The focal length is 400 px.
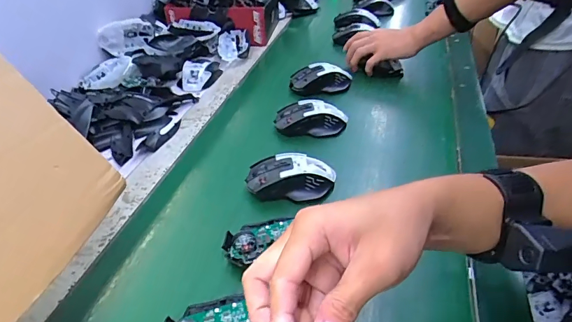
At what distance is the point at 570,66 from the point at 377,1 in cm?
53.7

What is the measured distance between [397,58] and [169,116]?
0.435m

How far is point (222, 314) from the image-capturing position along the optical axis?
382 mm

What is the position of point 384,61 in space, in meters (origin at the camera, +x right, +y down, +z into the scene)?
(0.187, -0.190, 0.757)

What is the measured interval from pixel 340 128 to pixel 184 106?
0.293 m

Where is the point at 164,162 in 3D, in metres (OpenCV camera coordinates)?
(-0.182, 0.002, 0.595)

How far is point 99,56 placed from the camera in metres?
0.815

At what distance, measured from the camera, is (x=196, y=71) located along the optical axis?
792 millimetres

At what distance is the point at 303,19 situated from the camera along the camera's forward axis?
42.82 inches

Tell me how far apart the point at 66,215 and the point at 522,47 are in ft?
2.472

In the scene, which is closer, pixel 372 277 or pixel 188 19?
pixel 372 277

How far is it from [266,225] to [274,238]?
0.083 ft

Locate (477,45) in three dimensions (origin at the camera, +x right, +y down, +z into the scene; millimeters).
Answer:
(456, -274, 946)

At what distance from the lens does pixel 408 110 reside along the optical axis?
2.509 feet

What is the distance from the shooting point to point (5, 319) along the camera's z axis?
0.835 ft

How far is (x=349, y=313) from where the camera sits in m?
0.242

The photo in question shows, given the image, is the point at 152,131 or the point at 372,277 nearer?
the point at 372,277

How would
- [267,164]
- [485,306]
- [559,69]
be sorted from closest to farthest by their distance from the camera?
[485,306], [267,164], [559,69]

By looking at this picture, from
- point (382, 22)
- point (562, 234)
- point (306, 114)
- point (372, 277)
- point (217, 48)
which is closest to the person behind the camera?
point (372, 277)

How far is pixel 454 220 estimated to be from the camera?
0.302m

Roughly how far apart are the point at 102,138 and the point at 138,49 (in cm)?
30.5

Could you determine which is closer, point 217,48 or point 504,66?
point 504,66

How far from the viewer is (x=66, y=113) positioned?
664mm
